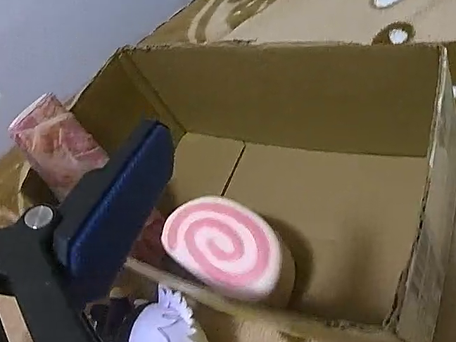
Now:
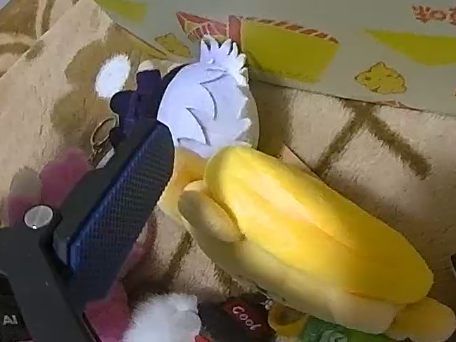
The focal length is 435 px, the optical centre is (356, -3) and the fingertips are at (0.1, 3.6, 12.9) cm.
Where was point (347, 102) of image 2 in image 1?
[283, 334]
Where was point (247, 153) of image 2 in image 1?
out of view
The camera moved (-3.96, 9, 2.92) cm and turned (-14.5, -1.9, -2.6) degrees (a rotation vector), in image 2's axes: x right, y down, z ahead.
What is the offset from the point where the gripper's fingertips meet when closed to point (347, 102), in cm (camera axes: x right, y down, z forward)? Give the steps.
Match in image 1: (283, 334)
Lens distortion: too large to triangulate
Depth by eye ≈ 21.8 cm
Right of the camera = (x − centre x) × depth ÷ focal length = (347 − 356) × 21.8 ÷ 435 = -0.5 cm
Down from the camera = (y − centre y) × depth ÷ focal length = (102 − (-3)) × 21.8 ÷ 435 = 5.3 cm
Offset = (right, down, depth) − fingertips = (-0.5, 5.3, 21.8) − (0.1, 3.6, 12.9) = (-0.6, 1.7, 8.9) cm
Is that point where the fingertips would close? no
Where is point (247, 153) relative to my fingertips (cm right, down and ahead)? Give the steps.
Match in image 1: out of view, so can't triangulate
Depth by eye ≈ 12.7 cm
Right of the camera ≈ -3.4 cm
Down from the camera ≈ 4.9 cm
Offset = (right, down, depth) − fingertips = (-3.4, 4.9, 12.7) − (0.1, 3.6, 12.9) = (-3.5, 1.3, -0.2) cm
Is that point where the fingertips would close? maybe
